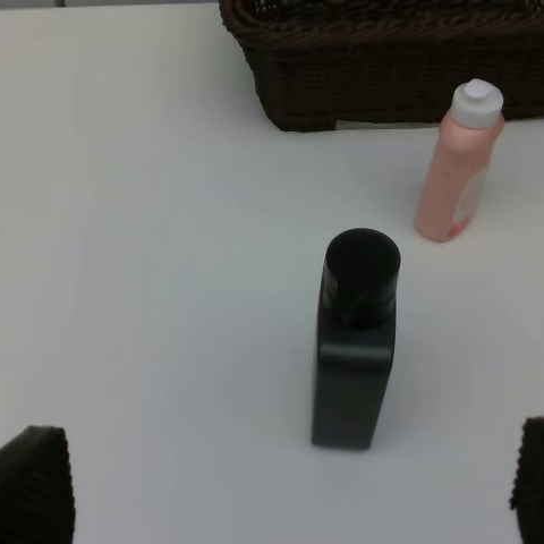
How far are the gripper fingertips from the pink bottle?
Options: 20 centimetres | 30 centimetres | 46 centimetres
30 centimetres
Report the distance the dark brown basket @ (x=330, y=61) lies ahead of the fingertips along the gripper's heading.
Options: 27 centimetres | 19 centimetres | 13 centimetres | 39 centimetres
39 centimetres
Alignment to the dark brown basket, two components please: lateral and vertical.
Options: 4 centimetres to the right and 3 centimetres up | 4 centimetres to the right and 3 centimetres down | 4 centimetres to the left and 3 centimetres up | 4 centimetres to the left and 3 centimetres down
4 centimetres to the right and 3 centimetres up
